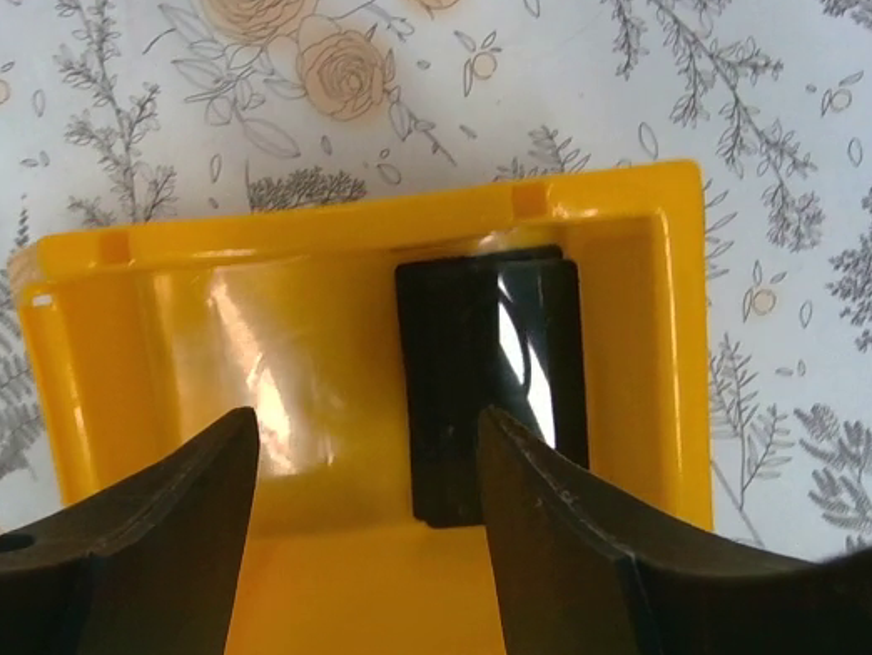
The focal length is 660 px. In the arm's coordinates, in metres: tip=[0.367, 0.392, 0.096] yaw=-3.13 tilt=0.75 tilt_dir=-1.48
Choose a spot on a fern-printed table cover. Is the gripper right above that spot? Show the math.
Fern-printed table cover: at (39, 82)
Going straight down, the gripper lands at: (381, 370)
Gap right in the picture ≈ -0.113 m
Gap up in the picture ≈ 0.094 m
Picture right, in the arm's axes = (cos(yaw), sin(yaw)) = (cos(-3.13), sin(-3.13)) = (-1.000, -0.012)
Picture up, in the arm's axes = (-sin(yaw), cos(yaw)) = (0.012, -1.000)
Move = gap right · picture right + gap up · picture up = -0.113 · (-1.000, -0.012) + 0.094 · (0.012, -1.000) = (0.114, -0.093) m
New position = tip + move = (0.367, 0.392) + (0.114, -0.093) = (0.481, 0.299) m
Length of the move = √(0.114² + (-0.093)²) = 0.147 m
Lined up (within 0.02 m)? 0.147 ≥ 0.02, so no
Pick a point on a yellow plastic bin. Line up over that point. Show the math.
Yellow plastic bin: at (161, 328)
Going straight down, the gripper lands at: (381, 370)
Gap right in the picture ≈ -0.075 m
Gap up in the picture ≈ 0.014 m
Picture right, in the arm's axes = (cos(yaw), sin(yaw)) = (cos(-3.13), sin(-3.13)) = (-1.000, -0.012)
Picture up, in the arm's axes = (-sin(yaw), cos(yaw)) = (0.012, -1.000)
Move = gap right · picture right + gap up · picture up = -0.075 · (-1.000, -0.012) + 0.014 · (0.012, -1.000) = (0.075, -0.013) m
New position = tip + move = (0.367, 0.392) + (0.075, -0.013) = (0.442, 0.379) m
Length of the move = √(0.075² + (-0.013)²) = 0.076 m
Lined up already (within 0.02 m)? 0.076 ≥ 0.02, so no
